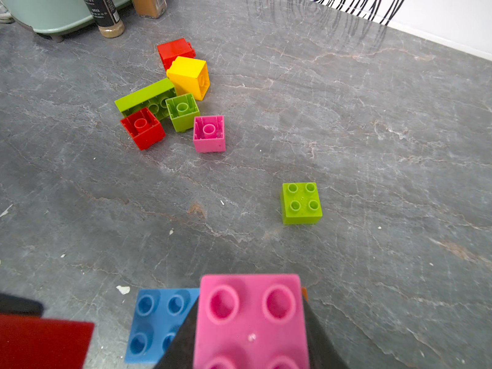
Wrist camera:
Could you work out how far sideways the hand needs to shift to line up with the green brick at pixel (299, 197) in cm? right by 4.4
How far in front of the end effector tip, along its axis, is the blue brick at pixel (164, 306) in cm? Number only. 0.9
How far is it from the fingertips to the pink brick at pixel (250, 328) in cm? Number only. 3.9
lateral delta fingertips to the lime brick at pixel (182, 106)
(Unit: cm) left by 7.9
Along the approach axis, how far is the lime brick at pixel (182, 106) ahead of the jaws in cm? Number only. 18.7
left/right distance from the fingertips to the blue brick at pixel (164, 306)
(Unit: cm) left by 4.6
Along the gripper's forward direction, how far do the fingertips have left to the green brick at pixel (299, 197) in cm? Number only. 9.9
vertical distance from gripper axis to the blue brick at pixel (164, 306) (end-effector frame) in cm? down by 1.6
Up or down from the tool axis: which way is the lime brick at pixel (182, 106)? up
